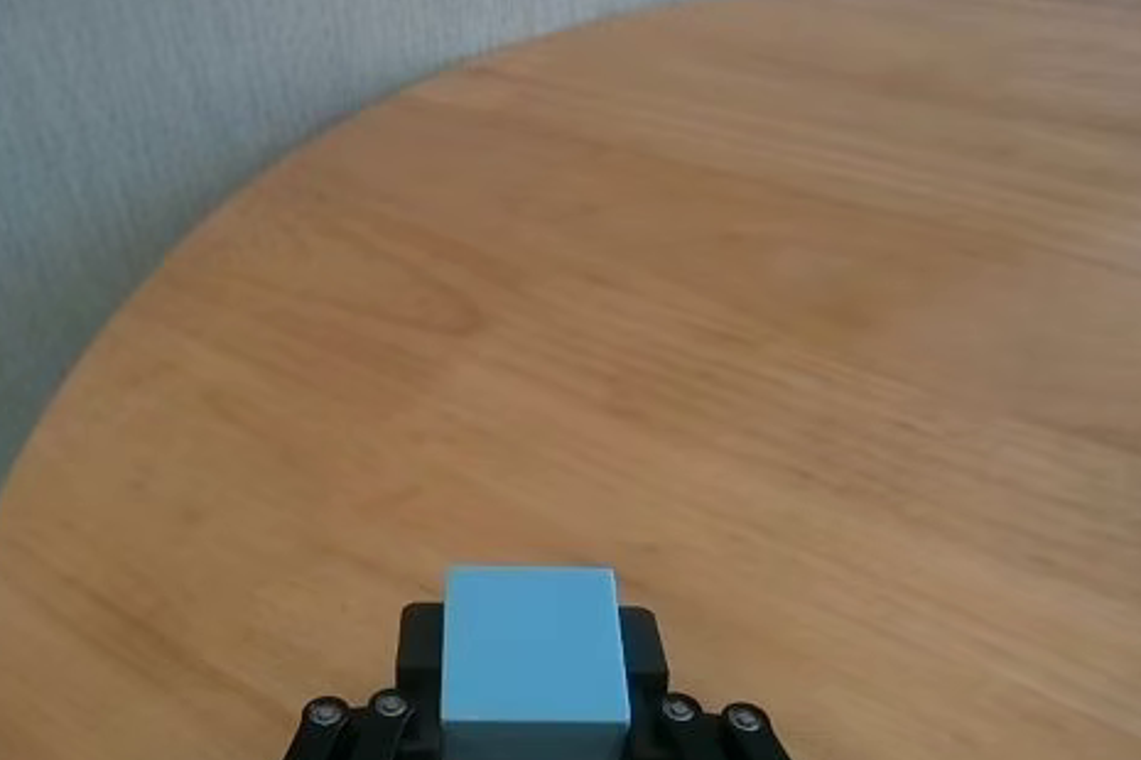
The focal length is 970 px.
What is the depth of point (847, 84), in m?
0.362
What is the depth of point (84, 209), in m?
0.356
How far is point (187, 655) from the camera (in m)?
0.196
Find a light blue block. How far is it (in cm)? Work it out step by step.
Position in the image: (536, 709)
Opposite edges: (442, 686), (624, 686)
Apparent size = 624 - 442 = 182 px
True size: about 2.8 cm
Distance from the camera = focal length * true size / apparent size = 970 * 2.8 / 182 = 14.9 cm
